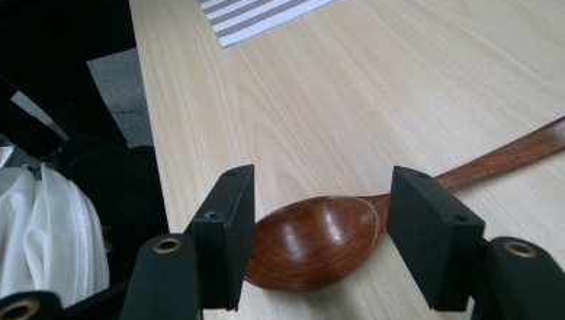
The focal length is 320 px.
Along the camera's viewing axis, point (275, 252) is 0.140 metres out.
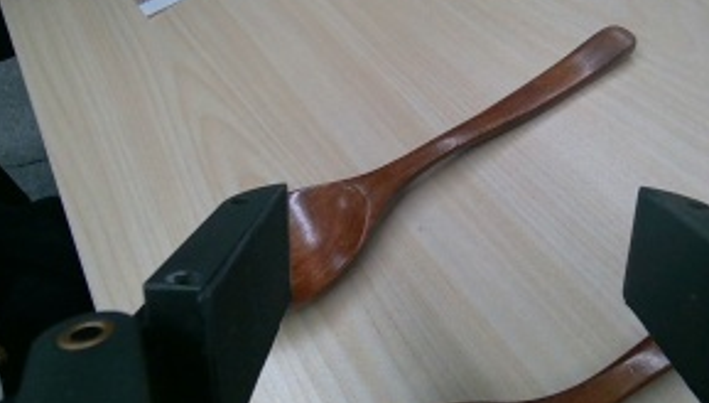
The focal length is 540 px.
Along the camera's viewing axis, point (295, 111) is 0.225 metres out.
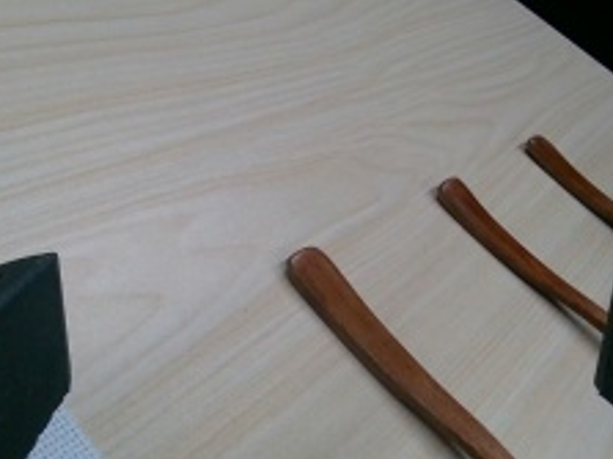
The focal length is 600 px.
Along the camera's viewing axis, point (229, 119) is 0.251 metres out.
